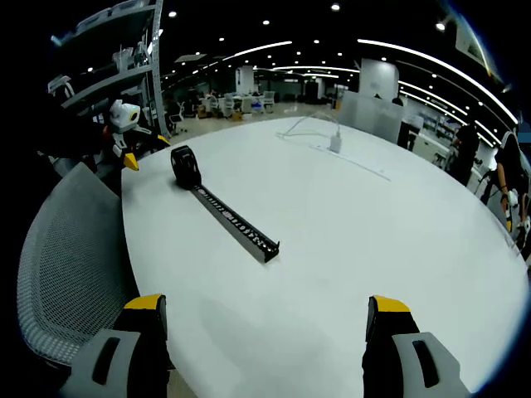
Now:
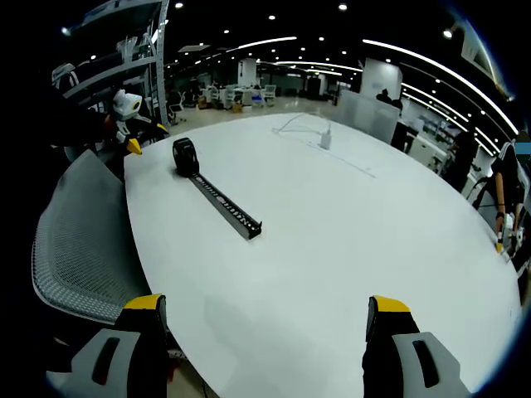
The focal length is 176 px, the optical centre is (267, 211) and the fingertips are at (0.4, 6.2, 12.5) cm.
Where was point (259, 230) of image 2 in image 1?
[276, 251]
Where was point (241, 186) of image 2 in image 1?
[249, 197]
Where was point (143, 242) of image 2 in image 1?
[139, 261]
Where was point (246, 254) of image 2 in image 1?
[259, 277]
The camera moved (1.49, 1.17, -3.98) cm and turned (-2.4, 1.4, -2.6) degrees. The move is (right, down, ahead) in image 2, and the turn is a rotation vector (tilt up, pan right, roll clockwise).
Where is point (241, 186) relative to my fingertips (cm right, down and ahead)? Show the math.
Same point in image 1: (249, 197)
Lens distortion: small
Without the rotation = (249, 197) rotated by (2.4, -1.4, 2.6) degrees = (245, 189)
Shift in x = 245 - 241 = 4 px, too small to triangulate
Estimated depth ~ 35.0 cm
Right of the camera ~ -5.3 cm
Down from the camera ~ -5.2 cm
Offset = (right, down, depth) - fingertips = (-5.3, -5.2, 35.0) - (0.4, 6.2, 12.5) = (-5.7, -11.4, 22.5) cm
Between the fingers? no
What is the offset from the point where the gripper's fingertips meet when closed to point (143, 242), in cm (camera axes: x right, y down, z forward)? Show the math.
Same point in image 1: (139, 261)
Lens distortion: too large to triangulate
Estimated depth ~ 23.6 cm
Right of the camera ~ -20.6 cm
Down from the camera ~ 5.1 cm
Offset = (right, down, depth) - fingertips = (-20.6, 5.1, 23.6) - (0.4, 6.2, 12.5) = (-21.0, -1.1, 11.1) cm
Between the fingers? no
